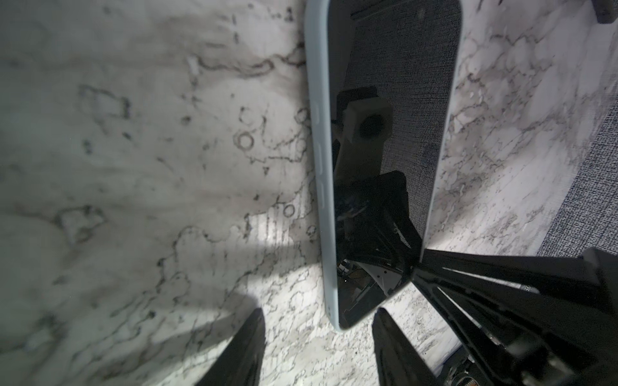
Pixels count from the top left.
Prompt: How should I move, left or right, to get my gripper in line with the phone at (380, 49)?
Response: Hmm, right.

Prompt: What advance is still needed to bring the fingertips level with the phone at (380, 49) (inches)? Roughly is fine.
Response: 1 inch.

